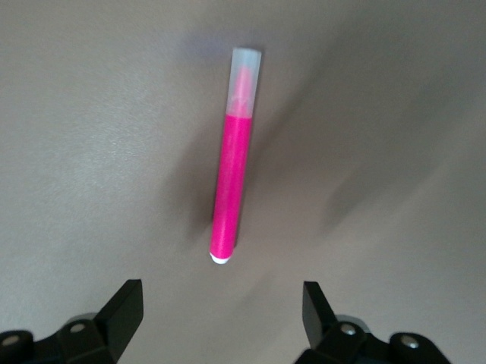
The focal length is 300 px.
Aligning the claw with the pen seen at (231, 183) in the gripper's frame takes 0.3 centimetres to the right and 5.8 centimetres up.
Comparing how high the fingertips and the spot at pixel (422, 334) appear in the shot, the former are higher.
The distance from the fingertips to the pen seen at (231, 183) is 6.1 centimetres.
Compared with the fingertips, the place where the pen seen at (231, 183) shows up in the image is higher.
